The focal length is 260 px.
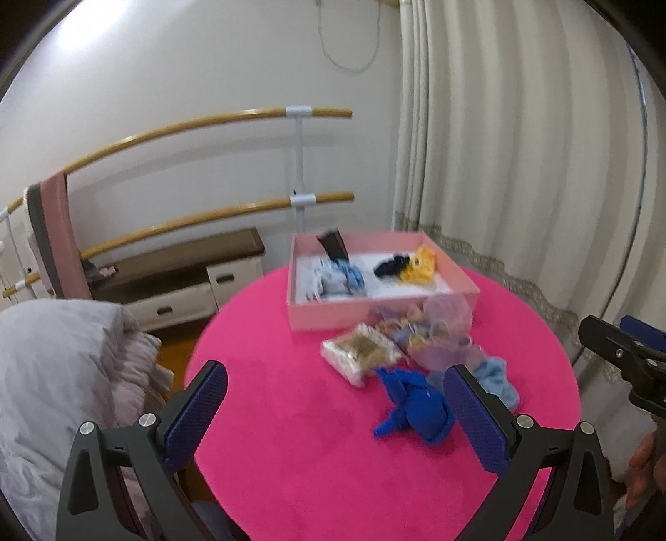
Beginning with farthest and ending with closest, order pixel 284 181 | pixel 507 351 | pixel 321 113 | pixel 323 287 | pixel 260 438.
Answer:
1. pixel 284 181
2. pixel 321 113
3. pixel 323 287
4. pixel 507 351
5. pixel 260 438

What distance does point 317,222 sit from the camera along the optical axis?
1713 millimetres

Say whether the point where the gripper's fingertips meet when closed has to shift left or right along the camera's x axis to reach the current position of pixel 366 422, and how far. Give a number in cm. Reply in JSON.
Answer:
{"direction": "right", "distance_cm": 3.8}

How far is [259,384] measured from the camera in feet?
0.999

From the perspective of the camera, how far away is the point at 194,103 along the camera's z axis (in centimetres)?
106.6

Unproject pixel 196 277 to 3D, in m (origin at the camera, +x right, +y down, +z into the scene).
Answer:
(-0.739, -0.038, 1.326)

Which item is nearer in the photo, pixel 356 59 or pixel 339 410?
pixel 339 410

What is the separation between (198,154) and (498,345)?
1601 millimetres

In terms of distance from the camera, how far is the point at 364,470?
211 mm

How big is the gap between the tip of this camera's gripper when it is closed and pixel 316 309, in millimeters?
241

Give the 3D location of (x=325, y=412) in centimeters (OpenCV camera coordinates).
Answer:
(-0.6, 14.4, 27.3)

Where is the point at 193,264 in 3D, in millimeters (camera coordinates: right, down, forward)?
(-723, -107, 1257)

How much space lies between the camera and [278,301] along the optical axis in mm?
445

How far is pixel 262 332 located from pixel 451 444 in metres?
0.297

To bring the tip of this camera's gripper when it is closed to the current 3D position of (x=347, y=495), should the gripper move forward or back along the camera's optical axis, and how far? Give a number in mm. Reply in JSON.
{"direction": "forward", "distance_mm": 58}

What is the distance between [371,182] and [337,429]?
165.1 centimetres

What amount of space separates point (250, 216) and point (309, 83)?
2.934 ft

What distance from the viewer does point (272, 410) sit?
273mm

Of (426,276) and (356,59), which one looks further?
(356,59)

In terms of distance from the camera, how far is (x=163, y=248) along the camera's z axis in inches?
55.74

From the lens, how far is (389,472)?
20.6cm

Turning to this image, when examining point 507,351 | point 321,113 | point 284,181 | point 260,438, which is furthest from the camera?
point 284,181

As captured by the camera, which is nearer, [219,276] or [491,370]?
[491,370]

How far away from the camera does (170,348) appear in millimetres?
1310

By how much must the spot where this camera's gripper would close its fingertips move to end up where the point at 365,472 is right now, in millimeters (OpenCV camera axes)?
(34, 148, 79)

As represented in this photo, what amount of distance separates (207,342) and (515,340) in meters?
0.474

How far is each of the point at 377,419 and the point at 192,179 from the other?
1.566 m
